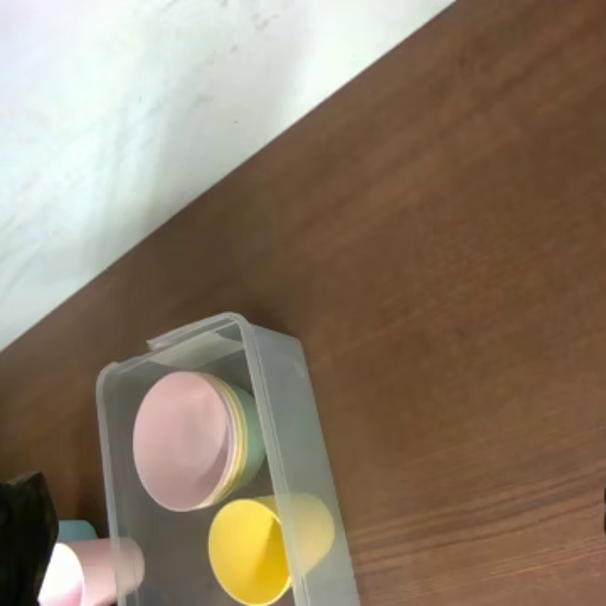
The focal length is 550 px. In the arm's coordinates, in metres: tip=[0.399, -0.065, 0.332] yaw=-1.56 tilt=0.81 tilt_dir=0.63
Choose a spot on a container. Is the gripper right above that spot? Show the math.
Container: pixel (226, 347)
Where the gripper would land: (574, 437)
Offset right in the image ≈ -0.278 m
Offset up in the image ≈ 0.075 m
Image right, in the arm's axes = (cos(yaw), sin(yaw)) = (cos(-1.56), sin(-1.56)) = (0.011, -1.000)
Image up, in the arm's axes = (-sin(yaw), cos(yaw)) = (1.000, 0.011)
Move = offset right * image right + offset up * image up = -0.278 * (0.011, -1.000) + 0.075 * (1.000, 0.011) = (0.072, 0.279) m
New position = tip + move = (0.399, -0.065) + (0.072, 0.279) = (0.471, 0.214) m
Distance to move = sqrt(0.072^2 + 0.279^2) = 0.288 m
Lined up (within 0.02 m)? 0.288 >= 0.02, so no
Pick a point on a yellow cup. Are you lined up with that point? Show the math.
Yellow cup: pixel (248, 561)
Where the gripper would land: (574, 437)
Offset right in the image ≈ -0.223 m
Offset up in the image ≈ -0.094 m
Image right, in the arm's axes = (cos(yaw), sin(yaw)) = (cos(-1.56), sin(-1.56)) = (0.011, -1.000)
Image up, in the arm's axes = (-sin(yaw), cos(yaw)) = (1.000, 0.011)
Move = offset right * image right + offset up * image up = -0.223 * (0.011, -1.000) + (-0.094) * (1.000, 0.011) = (-0.096, 0.222) m
New position = tip + move = (0.399, -0.065) + (-0.096, 0.222) = (0.303, 0.157) m
Distance to move = sqrt((-0.096)^2 + 0.222^2) = 0.242 m
Lined up (within 0.02 m)? 0.242 >= 0.02, so no
